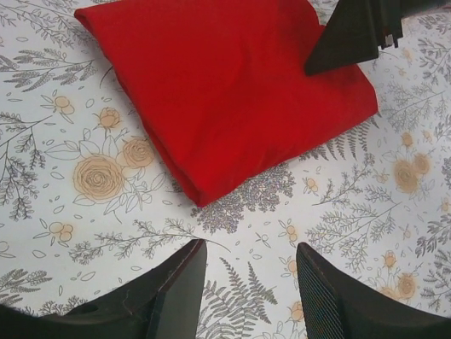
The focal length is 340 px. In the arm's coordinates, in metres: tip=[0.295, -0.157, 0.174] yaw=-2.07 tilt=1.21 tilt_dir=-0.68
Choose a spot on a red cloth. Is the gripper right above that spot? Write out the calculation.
Red cloth: pixel (210, 72)
Going straight down, the gripper lands at: (171, 276)
Gap right in the image ≈ 0.015 m
Gap up in the image ≈ 0.188 m
Image right, in the arm's axes = (cos(yaw), sin(yaw)) = (cos(-2.07), sin(-2.07)) = (-0.479, -0.878)
Image up, in the arm's axes = (-sin(yaw), cos(yaw)) = (0.878, -0.479)
Move = gap right * image right + gap up * image up = 0.015 * (-0.479, -0.878) + 0.188 * (0.878, -0.479) = (0.158, -0.103) m
Target = tip + move = (0.295, -0.157) + (0.158, -0.103) = (0.453, -0.260) m
Distance to move = sqrt(0.158^2 + (-0.103)^2) = 0.189 m
Lined up (within 0.02 m)? 0.189 >= 0.02, so no
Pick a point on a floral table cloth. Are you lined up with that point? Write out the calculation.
Floral table cloth: pixel (414, 201)
Going straight down, the gripper lands at: (171, 276)
Gap right in the image ≈ 0.306 m
Gap up in the image ≈ 0.110 m
Image right, in the arm's axes = (cos(yaw), sin(yaw)) = (cos(-2.07), sin(-2.07)) = (-0.479, -0.878)
Image up, in the arm's axes = (-sin(yaw), cos(yaw)) = (0.878, -0.479)
Move = gap right * image right + gap up * image up = 0.306 * (-0.479, -0.878) + 0.110 * (0.878, -0.479) = (-0.050, -0.321) m
Target = tip + move = (0.295, -0.157) + (-0.050, -0.321) = (0.245, -0.478) m
Distance to move = sqrt((-0.050)^2 + (-0.321)^2) = 0.325 m
Lined up (within 0.02 m)? 0.325 >= 0.02, so no
